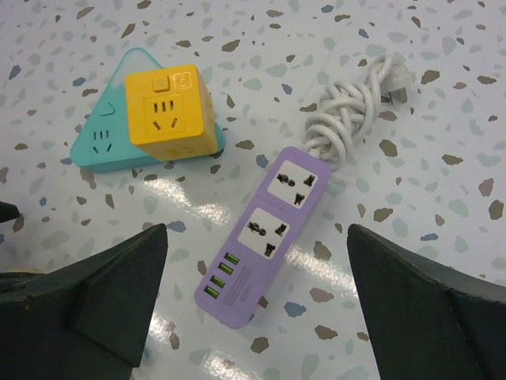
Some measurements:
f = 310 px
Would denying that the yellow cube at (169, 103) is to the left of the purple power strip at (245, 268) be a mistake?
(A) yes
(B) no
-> (A)
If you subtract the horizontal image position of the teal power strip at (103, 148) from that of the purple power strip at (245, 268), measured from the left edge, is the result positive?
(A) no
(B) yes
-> (B)
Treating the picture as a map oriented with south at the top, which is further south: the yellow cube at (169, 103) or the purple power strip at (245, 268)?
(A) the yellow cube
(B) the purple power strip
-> (A)
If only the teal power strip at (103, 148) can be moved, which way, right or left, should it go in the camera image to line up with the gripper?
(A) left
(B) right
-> (B)
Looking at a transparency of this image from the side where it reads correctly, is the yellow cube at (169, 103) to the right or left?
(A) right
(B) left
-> (B)
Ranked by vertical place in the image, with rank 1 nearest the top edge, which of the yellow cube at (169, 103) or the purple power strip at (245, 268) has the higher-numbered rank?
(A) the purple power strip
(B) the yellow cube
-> (A)
